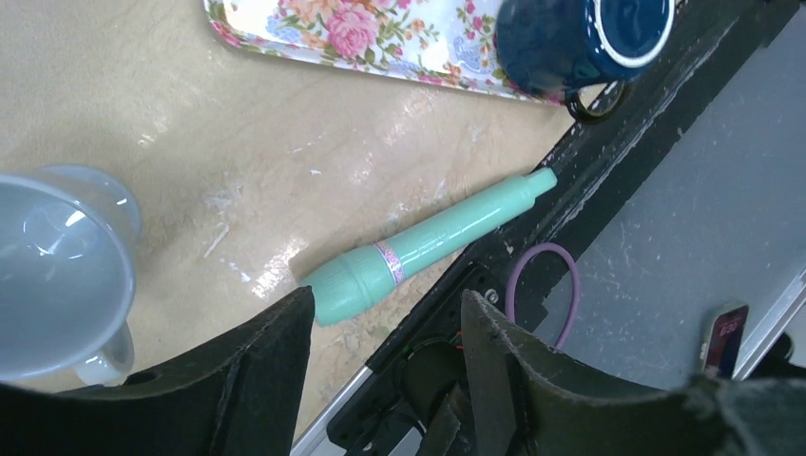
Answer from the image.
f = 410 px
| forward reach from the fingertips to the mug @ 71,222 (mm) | 71 |
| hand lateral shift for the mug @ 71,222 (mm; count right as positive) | -177 |
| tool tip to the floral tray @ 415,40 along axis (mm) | 214 |
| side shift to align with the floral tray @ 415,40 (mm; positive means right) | 13 |
